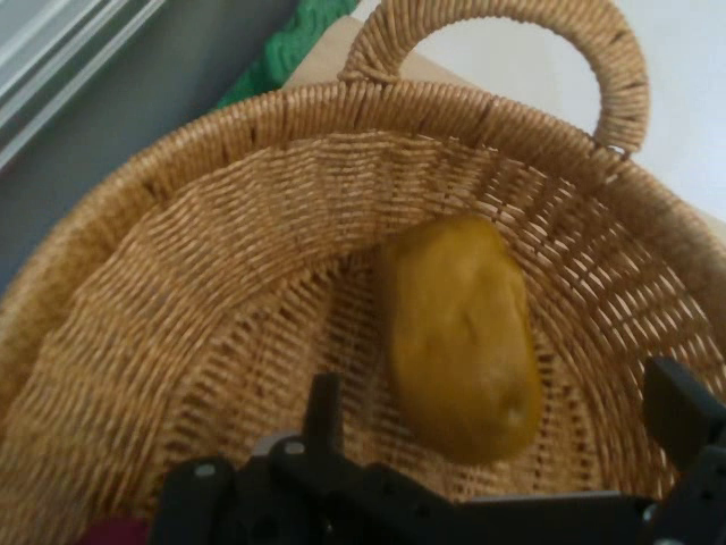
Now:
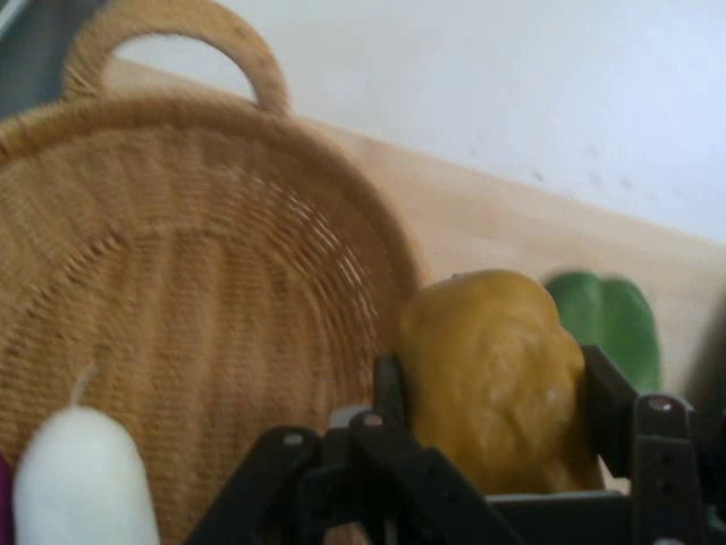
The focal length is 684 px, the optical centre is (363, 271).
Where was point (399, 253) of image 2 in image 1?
out of view
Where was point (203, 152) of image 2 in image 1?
[483, 179]
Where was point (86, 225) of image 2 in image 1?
[311, 239]
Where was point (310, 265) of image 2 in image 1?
[581, 355]
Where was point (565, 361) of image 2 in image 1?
out of view
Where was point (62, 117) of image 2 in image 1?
[334, 101]
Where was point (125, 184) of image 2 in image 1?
[370, 197]
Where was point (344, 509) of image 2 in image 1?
moved
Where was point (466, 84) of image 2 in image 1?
out of view
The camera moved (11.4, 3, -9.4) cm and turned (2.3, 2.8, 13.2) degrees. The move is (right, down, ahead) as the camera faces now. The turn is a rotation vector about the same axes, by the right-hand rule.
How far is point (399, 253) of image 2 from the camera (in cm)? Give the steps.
Same point in image 1: out of view, so can't triangulate
Estimated depth: about 34.7 cm
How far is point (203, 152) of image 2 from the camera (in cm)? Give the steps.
Same point in image 1: (483, 179)
Lens distortion: small
Without the rotation = (483, 179) rotated by (-2.3, -2.8, -13.2) degrees = (428, 186)
Shift in x = 428 - 203 = 225 px
Pixels from centre = 428 - 363 = 65 px
Depth = (focal length * move right - pixels from centre * move ahead) / shift = (684 * 11.4 - 65 * (-9.4)) / 225 = (7797.6 - (-611)) / 225 = 8408.6 / 225 = 37.4 cm
